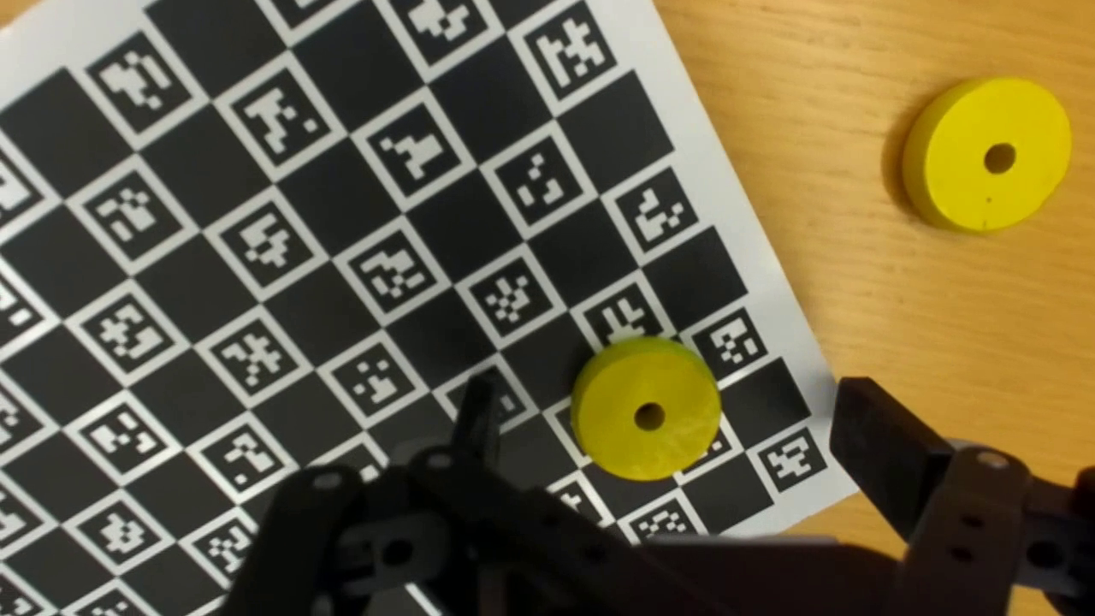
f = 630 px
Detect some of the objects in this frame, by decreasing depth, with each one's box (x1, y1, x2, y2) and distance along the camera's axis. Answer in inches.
- yellow wooden disc: [571, 338, 720, 481]; 6.3 in
- yellow wooden disc: [903, 78, 1072, 233]; 6.1 in
- black white checkerboard sheet: [0, 0, 843, 616]; 5.6 in

